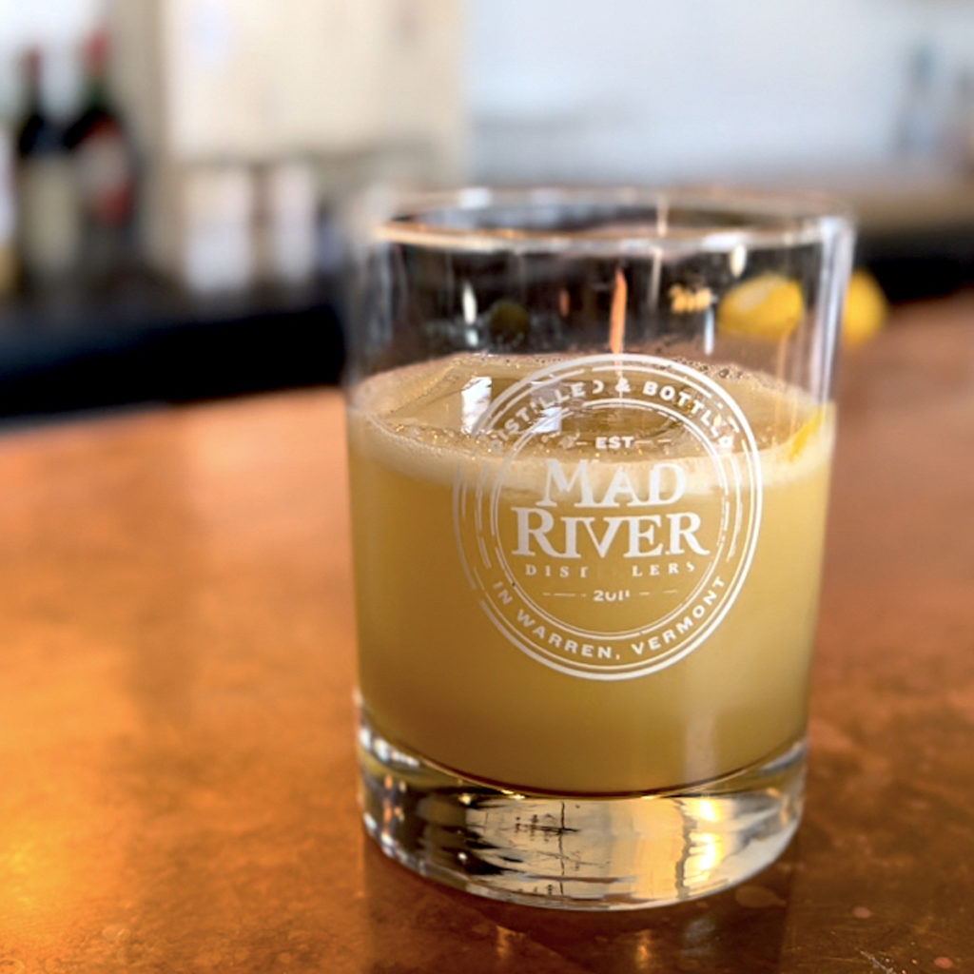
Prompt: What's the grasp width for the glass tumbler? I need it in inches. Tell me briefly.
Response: Maybe 2.9 inches.

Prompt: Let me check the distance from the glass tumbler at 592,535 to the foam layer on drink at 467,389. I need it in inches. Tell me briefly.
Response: roughly 1.2 inches

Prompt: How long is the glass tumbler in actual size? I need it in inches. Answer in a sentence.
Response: I'd say 4.4 inches.

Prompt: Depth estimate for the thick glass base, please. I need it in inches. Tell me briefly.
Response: Looks like 12.2 inches.

